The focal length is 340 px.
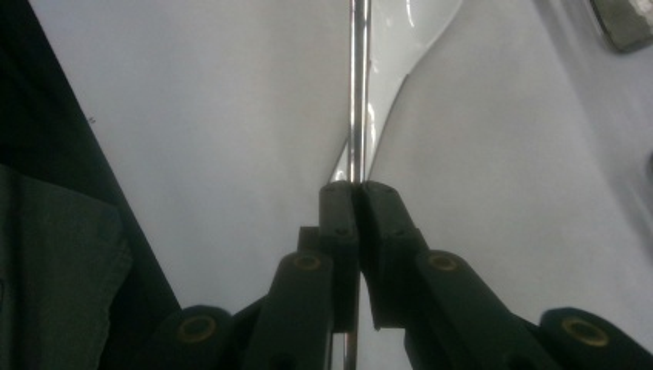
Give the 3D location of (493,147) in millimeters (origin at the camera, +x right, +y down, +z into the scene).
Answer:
(83, -19, 165)

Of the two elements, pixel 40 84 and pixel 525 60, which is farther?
pixel 40 84

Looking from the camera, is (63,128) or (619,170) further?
(63,128)

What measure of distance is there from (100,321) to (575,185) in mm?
278

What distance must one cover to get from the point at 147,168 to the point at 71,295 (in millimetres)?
113

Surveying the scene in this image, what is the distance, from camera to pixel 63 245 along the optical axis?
20.5cm

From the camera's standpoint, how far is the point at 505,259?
0.545ft

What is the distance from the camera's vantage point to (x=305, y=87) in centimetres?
16.1

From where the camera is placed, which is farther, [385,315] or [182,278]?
[182,278]

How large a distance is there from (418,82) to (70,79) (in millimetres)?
165

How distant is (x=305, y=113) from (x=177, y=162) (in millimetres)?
65

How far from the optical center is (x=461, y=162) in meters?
0.165

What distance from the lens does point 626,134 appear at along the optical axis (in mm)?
168

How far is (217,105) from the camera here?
15.9cm

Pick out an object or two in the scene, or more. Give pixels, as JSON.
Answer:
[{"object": "thin dark metal stick", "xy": [356, 93]}]

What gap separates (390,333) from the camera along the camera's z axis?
16.4 centimetres

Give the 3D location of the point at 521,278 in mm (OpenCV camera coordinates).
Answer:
(98, 47, 166)

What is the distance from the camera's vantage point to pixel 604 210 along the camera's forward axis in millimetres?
168
